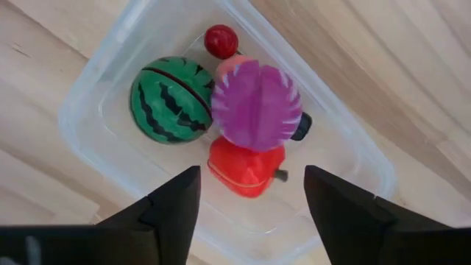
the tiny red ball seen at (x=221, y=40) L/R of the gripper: left
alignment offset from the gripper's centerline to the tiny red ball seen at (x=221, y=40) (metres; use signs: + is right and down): (-0.020, -0.059)
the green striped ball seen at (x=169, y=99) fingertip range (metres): 0.072
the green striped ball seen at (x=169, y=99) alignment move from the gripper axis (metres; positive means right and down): (-0.050, -0.025)
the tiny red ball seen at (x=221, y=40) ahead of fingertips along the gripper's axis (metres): 0.090
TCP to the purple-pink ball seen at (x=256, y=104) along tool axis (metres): 0.037
